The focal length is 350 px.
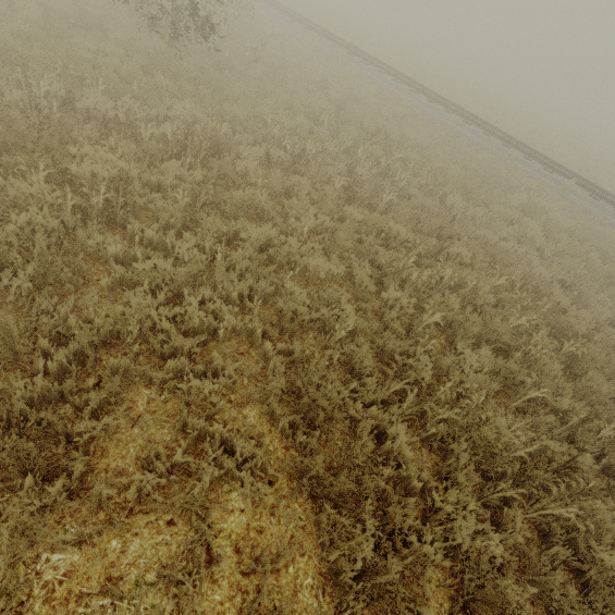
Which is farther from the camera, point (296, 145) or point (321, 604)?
point (296, 145)

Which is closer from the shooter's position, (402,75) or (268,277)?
(268,277)

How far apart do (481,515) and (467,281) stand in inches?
158

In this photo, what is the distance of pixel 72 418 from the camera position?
331 cm

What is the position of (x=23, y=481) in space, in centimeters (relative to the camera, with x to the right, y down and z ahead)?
(-223, 136, 270)

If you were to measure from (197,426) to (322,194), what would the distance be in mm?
5553

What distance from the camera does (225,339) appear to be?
14.5ft

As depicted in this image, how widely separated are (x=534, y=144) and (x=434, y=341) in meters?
20.9

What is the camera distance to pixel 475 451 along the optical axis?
439 centimetres

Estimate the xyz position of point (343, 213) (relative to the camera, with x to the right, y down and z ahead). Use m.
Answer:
(0.77, -2.05, 7.56)

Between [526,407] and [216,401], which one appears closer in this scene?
[216,401]

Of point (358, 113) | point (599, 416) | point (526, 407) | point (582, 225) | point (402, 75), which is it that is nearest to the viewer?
point (526, 407)

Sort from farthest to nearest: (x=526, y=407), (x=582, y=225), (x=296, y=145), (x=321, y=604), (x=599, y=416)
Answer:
(x=582, y=225) → (x=296, y=145) → (x=599, y=416) → (x=526, y=407) → (x=321, y=604)

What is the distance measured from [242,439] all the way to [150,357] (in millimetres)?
1482

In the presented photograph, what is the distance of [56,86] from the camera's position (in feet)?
19.8

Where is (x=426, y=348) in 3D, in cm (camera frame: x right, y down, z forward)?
(160, 56, 483)

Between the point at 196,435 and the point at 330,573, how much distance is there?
5.71ft

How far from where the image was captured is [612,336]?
7.47 meters

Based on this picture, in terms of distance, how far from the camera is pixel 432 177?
30.8 feet

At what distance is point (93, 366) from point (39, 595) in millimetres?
1831

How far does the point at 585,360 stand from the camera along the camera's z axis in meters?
6.54

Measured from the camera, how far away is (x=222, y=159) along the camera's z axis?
6.90m

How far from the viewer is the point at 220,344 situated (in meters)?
4.32
